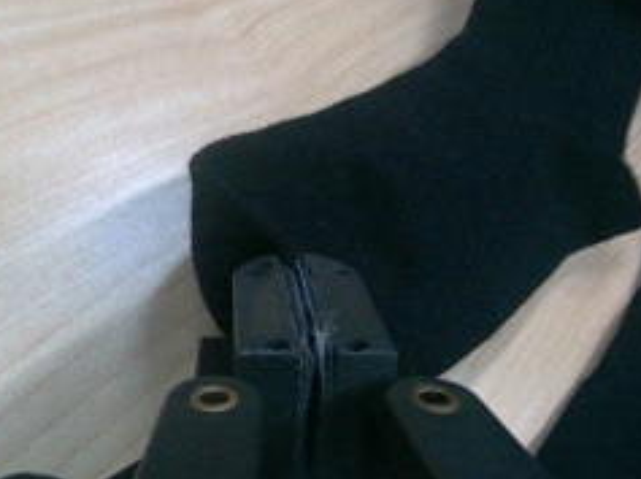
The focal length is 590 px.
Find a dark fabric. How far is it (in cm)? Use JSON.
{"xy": [453, 179], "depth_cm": 19.2}
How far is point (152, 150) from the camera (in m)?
0.167
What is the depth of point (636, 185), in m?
0.221
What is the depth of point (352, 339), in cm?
8.4
